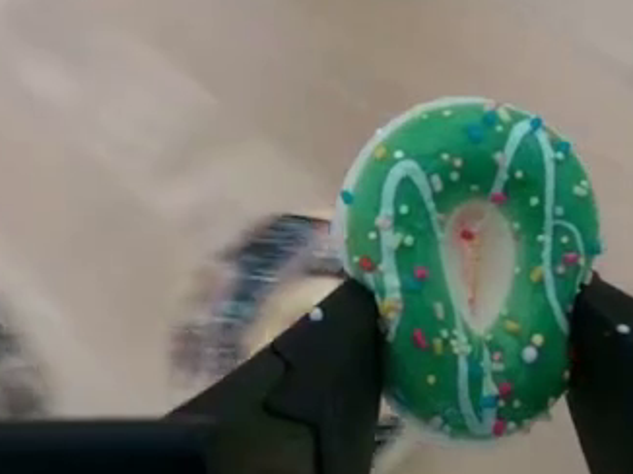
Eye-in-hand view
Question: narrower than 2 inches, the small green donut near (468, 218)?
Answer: yes

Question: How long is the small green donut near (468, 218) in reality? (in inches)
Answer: 1.9

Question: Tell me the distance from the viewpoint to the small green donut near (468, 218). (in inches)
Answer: 3.7

